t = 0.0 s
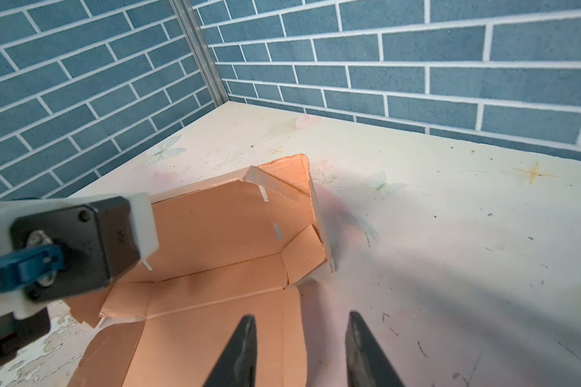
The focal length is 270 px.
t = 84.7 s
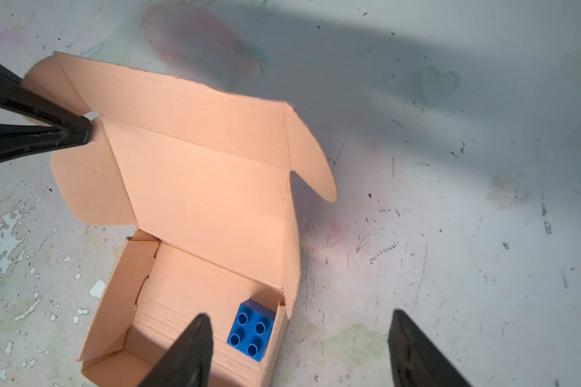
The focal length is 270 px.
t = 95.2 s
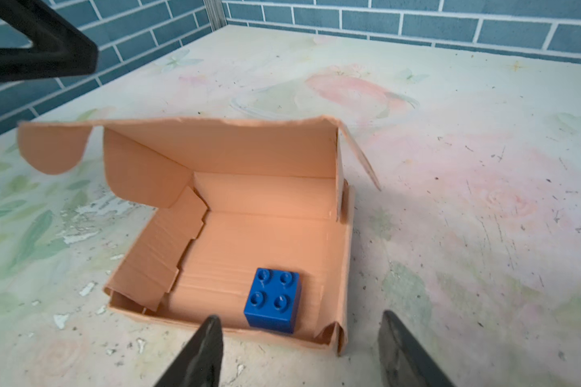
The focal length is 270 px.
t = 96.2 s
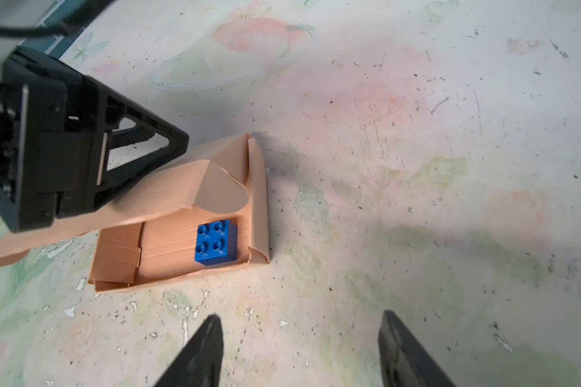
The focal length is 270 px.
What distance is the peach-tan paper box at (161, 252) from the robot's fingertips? 0.231 meters
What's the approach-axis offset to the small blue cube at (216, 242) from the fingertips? 0.130 meters
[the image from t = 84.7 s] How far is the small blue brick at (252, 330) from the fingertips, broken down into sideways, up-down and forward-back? 0.034 meters to the left, 0.122 meters down and 0.083 meters forward
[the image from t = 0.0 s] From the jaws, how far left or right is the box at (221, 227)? 0.068 meters to the left
